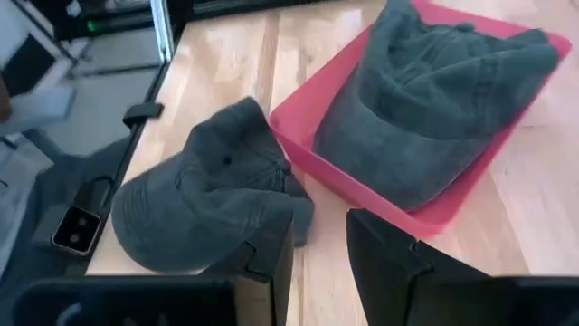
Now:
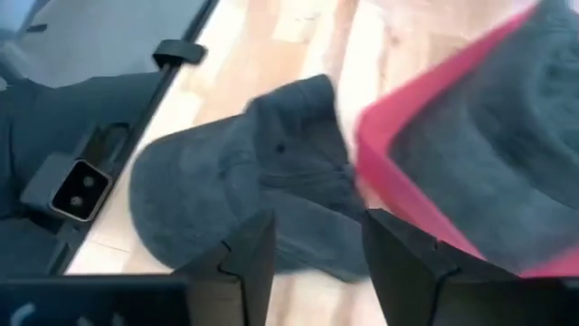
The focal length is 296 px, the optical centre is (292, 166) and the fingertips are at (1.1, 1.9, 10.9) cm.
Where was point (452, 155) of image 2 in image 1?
[350, 127]
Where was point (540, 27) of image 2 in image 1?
[382, 21]
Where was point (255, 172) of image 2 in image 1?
[201, 177]
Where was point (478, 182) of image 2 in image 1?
[369, 139]
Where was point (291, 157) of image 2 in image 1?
[238, 164]
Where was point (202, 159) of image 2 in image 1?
[163, 180]
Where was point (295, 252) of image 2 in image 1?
[245, 229]
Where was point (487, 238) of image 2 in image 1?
[388, 180]
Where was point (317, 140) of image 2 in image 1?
[256, 148]
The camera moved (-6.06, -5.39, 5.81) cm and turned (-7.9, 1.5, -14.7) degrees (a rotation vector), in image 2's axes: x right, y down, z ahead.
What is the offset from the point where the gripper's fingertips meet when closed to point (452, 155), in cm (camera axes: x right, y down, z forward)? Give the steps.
Same point in image 1: (350, 127)
Lens distortion: small
With the camera's turn undone = (350, 127) rotated by (7.9, -1.5, 14.7) degrees = (357, 101)
Shift in x = 357 − 452 = -95 px
Pixels from centre = 357 − 292 = 65 px
Depth = (focal length × move right − pixels from centre × move ahead) ÷ shift = (296 × (-6.06) − 65 × 5.81) ÷ (-95) = (-1793.76 − 377.65) ÷ (-95) = -2171.41 ÷ (-95) = 22.9 cm
Right of the camera ≈ 12.6 cm
Down from the camera ≈ -0.8 cm
Offset = (right, down, depth) − fingertips = (12.6, -0.8, 22.9) − (1.1, 1.9, 10.9) = (11.5, -2.7, 12.0) cm
Between the fingers? no
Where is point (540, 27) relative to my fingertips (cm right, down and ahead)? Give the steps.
Same point in image 1: (382, 21)
Lens distortion: small
With the camera's turn undone = (382, 21) rotated by (7.9, -1.5, 14.7) degrees = (421, -2)
Shift in x = 421 − 540 = -119 px
Pixels from centre = 421 − 292 = 129 px
Depth = (focal length × move right − pixels from centre × move ahead) ÷ shift = (296 × (-6.06) − 129 × 5.81) ÷ (-119) = (-1793.76 − 749.49) ÷ (-119) = -2543.25 ÷ (-119) = 21.4 cm
Right of the camera ≈ 18.2 cm
Down from the camera ≈ -10.1 cm
Offset = (right, down, depth) − fingertips = (18.2, -10.1, 21.4) − (1.1, 1.9, 10.9) = (17.1, -12.0, 10.5) cm
Between the fingers? no
